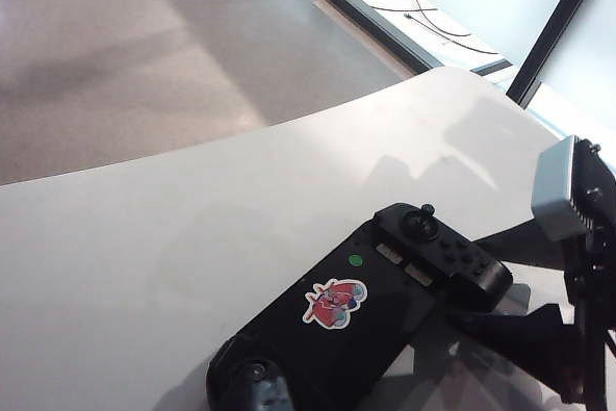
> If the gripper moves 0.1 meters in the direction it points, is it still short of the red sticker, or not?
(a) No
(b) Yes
(b)
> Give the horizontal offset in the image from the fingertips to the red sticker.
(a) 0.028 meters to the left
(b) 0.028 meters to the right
(b)
